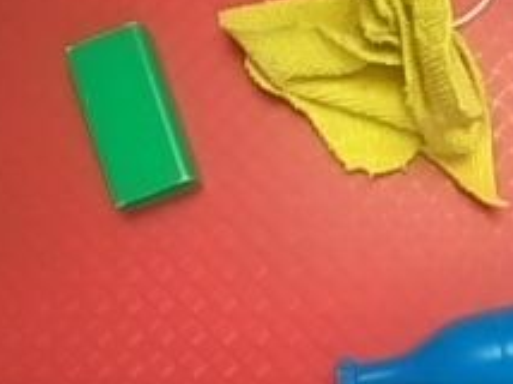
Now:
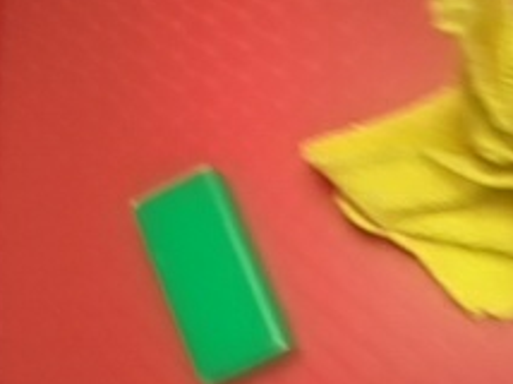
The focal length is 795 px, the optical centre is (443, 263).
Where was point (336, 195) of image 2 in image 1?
[244, 58]
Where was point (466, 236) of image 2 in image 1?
[348, 102]
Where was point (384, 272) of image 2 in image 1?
[279, 126]
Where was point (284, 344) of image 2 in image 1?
[189, 180]
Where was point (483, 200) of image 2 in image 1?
[365, 74]
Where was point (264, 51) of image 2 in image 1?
out of view
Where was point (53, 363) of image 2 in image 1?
out of view
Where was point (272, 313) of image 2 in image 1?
[180, 151]
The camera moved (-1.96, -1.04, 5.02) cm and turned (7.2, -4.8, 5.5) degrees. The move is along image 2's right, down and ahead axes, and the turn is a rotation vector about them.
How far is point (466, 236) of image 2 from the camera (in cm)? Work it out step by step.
In image 1: (348, 102)
Lens distortion: small
Without the rotation = (348, 102) rotated by (-7.2, 4.8, -5.5) degrees = (406, 211)
Shift in x = 406 - 466 = -60 px
Pixels from centre = 406 - 443 = -37 px
Depth = (focal length * move right - pixels from centre * move ahead) / shift = (795 * (-1.96) - (-37) * 5.02) / (-60) = (-1558.2 - (-185.74)) / (-60) = -1372.46 / (-60) = 22.9 cm
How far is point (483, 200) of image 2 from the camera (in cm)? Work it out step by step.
In image 1: (365, 74)
Lens distortion: small
Without the rotation = (365, 74) rotated by (-7.2, 4.8, -5.5) degrees = (420, 183)
Shift in x = 420 - 483 = -63 px
Pixels from centre = 420 - 443 = -23 px
Depth = (focal length * move right - pixels from centre * move ahead) / shift = (795 * (-1.96) - (-23) * 5.02) / (-63) = (-1558.2 - (-115.46)) / (-63) = -1442.74 / (-63) = 22.9 cm
